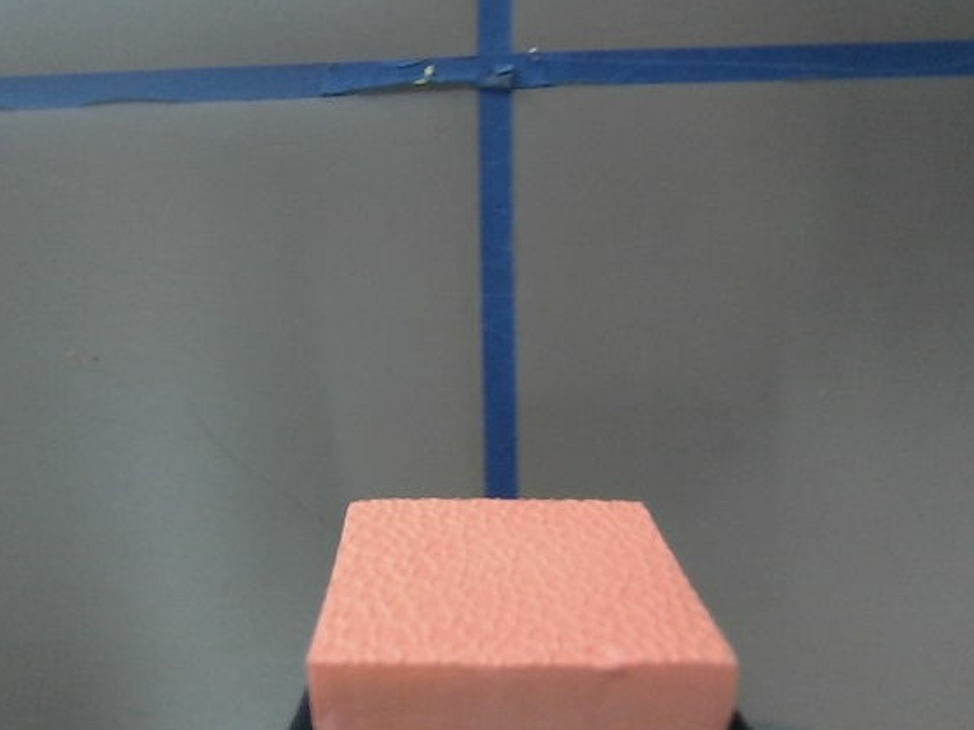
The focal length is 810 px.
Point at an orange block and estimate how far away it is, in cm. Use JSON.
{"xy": [517, 654], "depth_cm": 10.6}
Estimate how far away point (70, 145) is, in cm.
23.6
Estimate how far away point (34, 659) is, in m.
0.249
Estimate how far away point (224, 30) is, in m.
0.231
